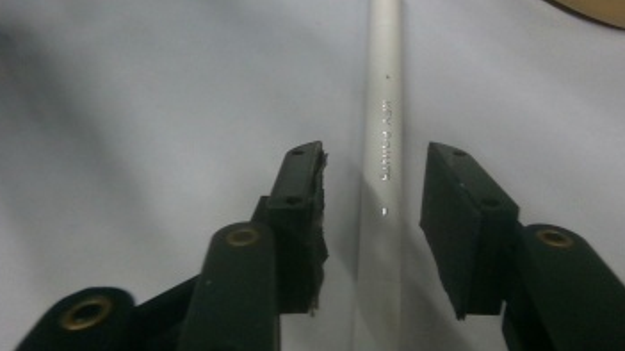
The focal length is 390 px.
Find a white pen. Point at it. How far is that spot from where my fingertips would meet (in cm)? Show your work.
Where the fingertips would meet: at (366, 177), depth ≈ 11.2 cm
White pen: at (376, 289), depth ≈ 10.7 cm
Ahead = object depth - fingertip depth = 10.7 - 11.2 = -0.5 cm
Right of the fingertips ≈ 0.2 cm
Down from the fingertips ≈ 3.1 cm
Total distance = sqrt(ahead^2 + right^2 + down^2) = sqrt((-0.5)^2 + 0.2^2 + 3.1^2) = 3.1 cm
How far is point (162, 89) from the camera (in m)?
0.148
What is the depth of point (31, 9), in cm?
16.8
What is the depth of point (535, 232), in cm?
6.9
